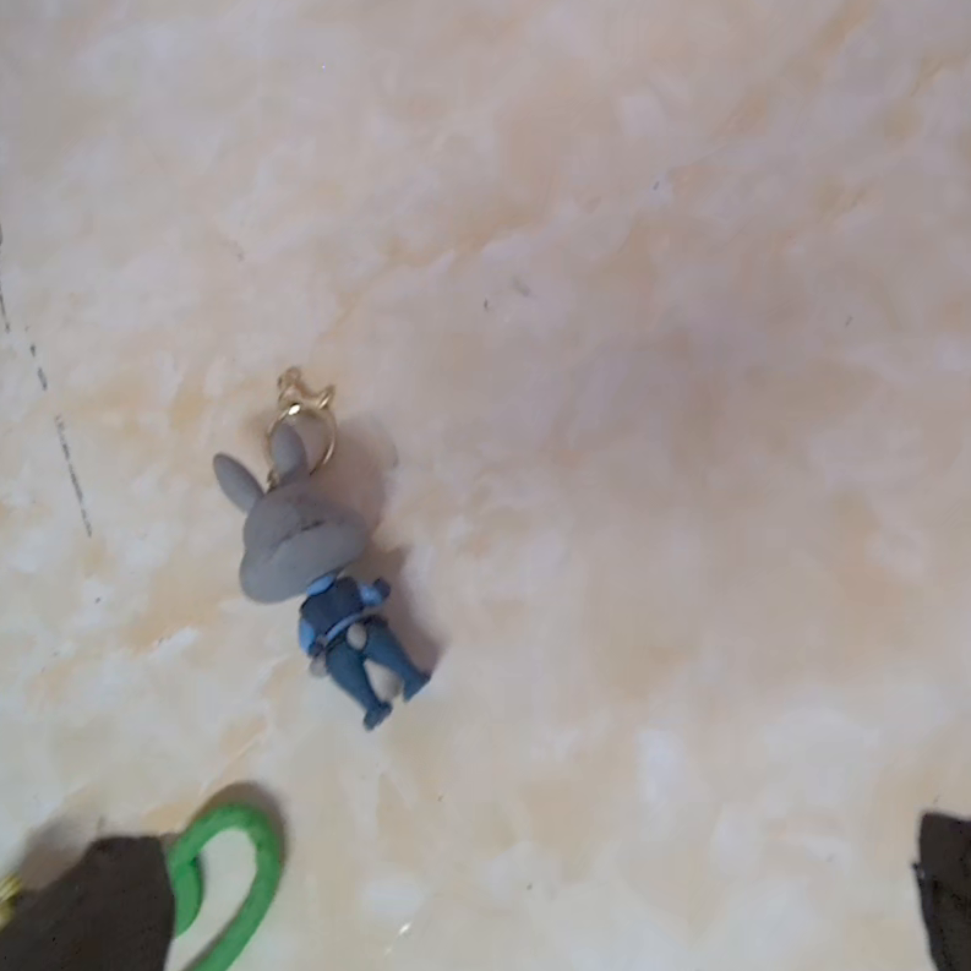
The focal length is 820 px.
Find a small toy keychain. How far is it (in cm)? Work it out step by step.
Pixel: (306, 534)
Edges: (240, 579), (368, 536)
Apparent size = √((368 - 240)² + (579 - 536)²) = 135 px
Real size ≈ 3.4 cm
Depth = focal length · real size / apparent size = 820 · 3.4 / 135 = 20.7 cm
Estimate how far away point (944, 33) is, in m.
0.239
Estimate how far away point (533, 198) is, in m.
0.256
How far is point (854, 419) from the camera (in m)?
0.218
